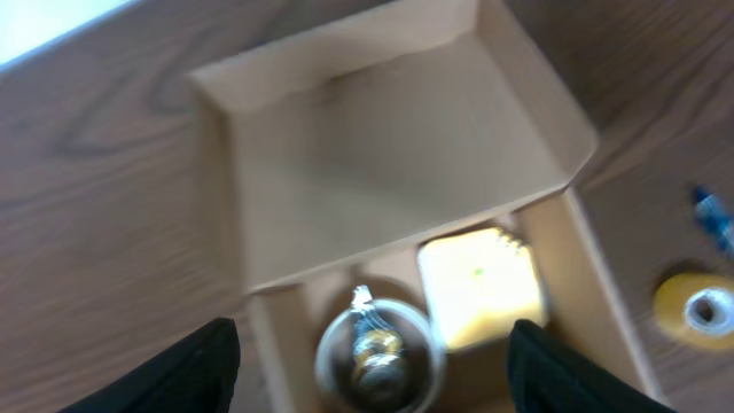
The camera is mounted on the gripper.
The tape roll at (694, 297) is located two hundred ninety-nine millimetres from the end effector's fingertips.
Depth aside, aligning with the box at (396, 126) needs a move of seventeen millimetres to the right and fourteen millimetres up.
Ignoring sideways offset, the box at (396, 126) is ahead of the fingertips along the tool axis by one hundred sixty-two millimetres.
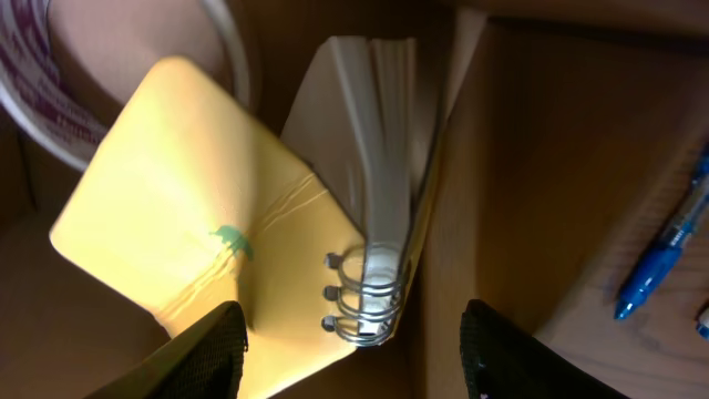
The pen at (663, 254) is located one hundred eighty-seven millimetres from the end effector's fingertips.
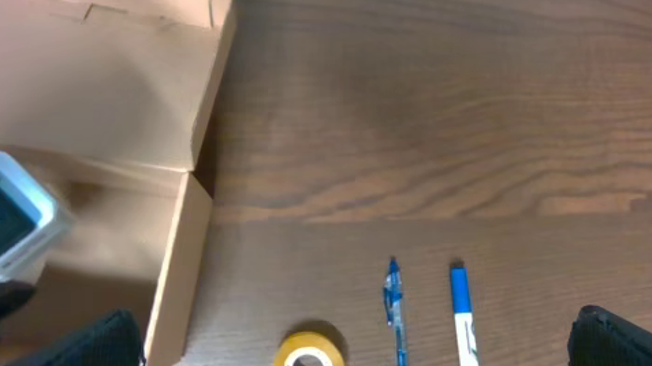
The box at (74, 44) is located three hundred thirty-six millimetres from the end effector's fingertips.
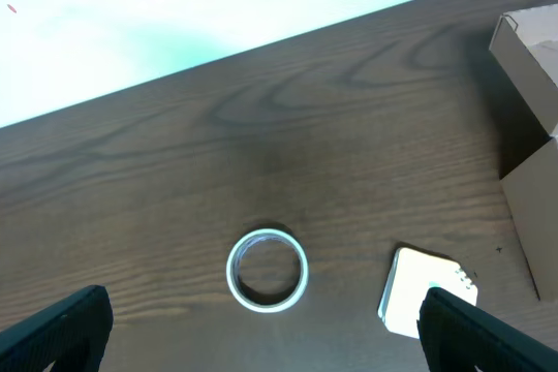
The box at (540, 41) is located four hundred forty-three millimetres from the end effector's fingertips.
